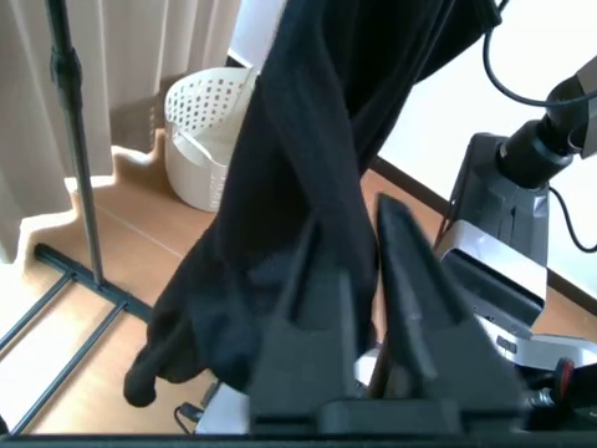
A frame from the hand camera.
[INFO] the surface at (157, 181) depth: 4.7 ft
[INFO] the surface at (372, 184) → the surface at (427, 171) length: 0.8 ft
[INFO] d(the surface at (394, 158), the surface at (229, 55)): 2.7 ft
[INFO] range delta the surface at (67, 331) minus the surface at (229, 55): -2.0 ft
